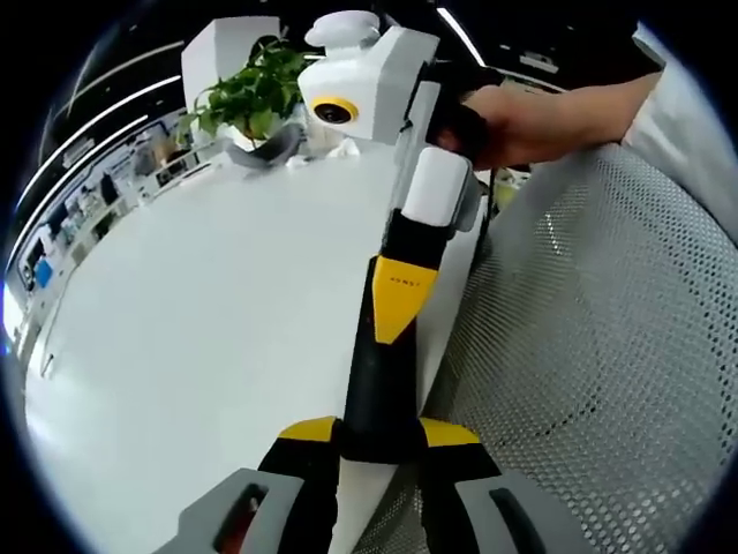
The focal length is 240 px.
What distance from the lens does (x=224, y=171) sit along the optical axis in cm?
51.2

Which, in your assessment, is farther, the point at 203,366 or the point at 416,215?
the point at 203,366

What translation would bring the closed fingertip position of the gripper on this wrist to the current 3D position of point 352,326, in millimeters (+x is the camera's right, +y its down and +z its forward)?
(-17, -28, 45)

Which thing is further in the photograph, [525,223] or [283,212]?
[283,212]

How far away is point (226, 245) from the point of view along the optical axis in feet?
0.82

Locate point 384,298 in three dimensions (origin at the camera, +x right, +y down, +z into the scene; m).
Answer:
(0.002, 0.002, 0.113)

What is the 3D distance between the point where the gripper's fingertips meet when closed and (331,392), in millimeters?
30

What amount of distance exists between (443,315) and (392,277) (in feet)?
0.26

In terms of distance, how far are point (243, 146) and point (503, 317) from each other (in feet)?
2.15

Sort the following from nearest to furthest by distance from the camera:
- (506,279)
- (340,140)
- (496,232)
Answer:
(506,279) < (496,232) < (340,140)

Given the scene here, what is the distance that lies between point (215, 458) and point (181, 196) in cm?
63.5

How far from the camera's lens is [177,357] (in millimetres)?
147

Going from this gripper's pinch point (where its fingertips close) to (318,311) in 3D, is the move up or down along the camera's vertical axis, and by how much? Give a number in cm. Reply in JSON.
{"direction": "up", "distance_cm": 3.7}

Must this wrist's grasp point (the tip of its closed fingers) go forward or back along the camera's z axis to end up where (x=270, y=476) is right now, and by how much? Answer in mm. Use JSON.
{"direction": "back", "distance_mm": 70}

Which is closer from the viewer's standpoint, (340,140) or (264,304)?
(264,304)

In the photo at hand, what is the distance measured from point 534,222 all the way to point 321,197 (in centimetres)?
26.6

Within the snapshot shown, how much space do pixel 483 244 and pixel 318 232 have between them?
17.3 cm

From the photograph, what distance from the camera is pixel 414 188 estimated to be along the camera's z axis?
87 mm

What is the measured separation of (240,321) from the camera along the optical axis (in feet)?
0.57

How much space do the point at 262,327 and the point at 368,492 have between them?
0.447 ft

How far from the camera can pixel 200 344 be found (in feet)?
0.52

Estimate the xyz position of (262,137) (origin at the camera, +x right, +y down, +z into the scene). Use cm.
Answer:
(-28.6, -37.5, 45.0)

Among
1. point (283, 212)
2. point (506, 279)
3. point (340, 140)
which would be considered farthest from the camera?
point (340, 140)

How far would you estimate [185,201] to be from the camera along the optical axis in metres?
0.40

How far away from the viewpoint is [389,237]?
0.10 m

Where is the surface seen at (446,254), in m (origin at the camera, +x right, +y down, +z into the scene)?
(0.061, -0.036, 0.218)

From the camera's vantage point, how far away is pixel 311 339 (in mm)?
162
